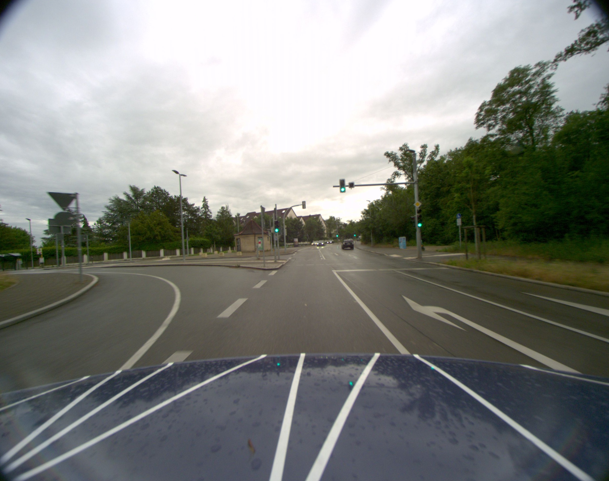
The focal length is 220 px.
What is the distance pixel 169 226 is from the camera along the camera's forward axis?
43103 mm

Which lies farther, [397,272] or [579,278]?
[397,272]

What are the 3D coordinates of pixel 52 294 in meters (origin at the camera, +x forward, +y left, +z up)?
(7.41, 8.57, -1.85)

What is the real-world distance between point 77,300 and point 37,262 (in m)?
47.9

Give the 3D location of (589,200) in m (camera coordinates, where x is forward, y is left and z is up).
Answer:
(12.58, -16.08, 2.22)

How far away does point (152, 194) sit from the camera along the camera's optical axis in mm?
56076

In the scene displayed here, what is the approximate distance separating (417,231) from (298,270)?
89.4 ft

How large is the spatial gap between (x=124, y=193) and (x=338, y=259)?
51.0 m

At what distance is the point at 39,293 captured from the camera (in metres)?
7.70

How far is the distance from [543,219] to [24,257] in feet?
210

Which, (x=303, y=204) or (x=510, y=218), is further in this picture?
(x=303, y=204)

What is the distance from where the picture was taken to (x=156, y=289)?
8402mm

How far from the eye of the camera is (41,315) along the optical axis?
5185 mm

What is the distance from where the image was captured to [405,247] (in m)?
26.5

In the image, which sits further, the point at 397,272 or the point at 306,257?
the point at 306,257

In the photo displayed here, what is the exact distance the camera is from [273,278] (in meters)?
10.1

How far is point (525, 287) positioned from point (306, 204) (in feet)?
83.4

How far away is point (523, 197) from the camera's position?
600 inches

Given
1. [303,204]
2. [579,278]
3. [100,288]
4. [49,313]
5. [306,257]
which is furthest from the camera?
[303,204]

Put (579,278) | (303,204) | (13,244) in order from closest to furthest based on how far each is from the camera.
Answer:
(579,278) → (303,204) → (13,244)

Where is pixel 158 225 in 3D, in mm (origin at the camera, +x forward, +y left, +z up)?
(41401, 27564, 2679)

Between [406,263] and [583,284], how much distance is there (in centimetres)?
843

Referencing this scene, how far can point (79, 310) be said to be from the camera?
587 cm
